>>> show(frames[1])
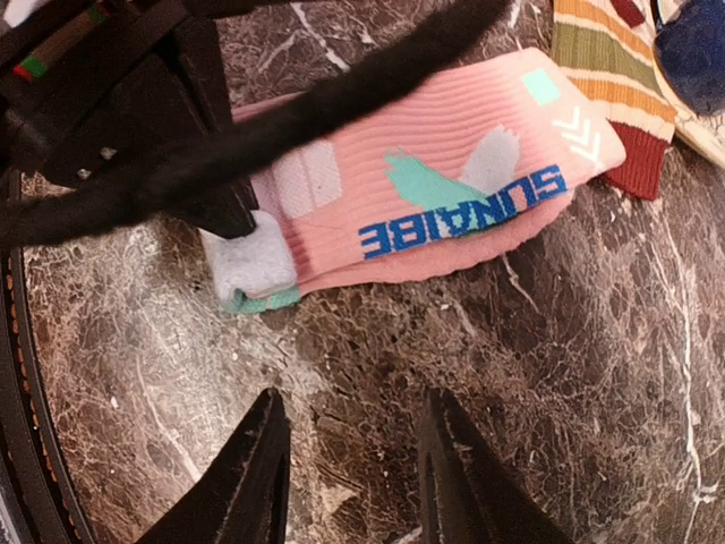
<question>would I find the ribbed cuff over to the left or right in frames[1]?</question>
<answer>Right</answer>
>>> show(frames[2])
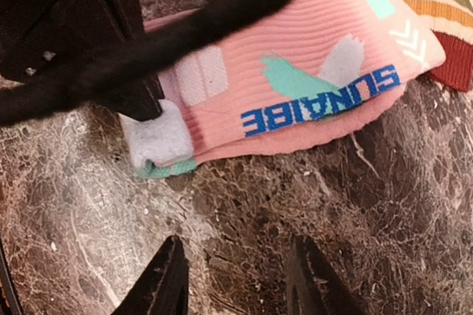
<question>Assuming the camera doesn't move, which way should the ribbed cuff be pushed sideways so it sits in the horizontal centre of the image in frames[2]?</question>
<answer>Left</answer>
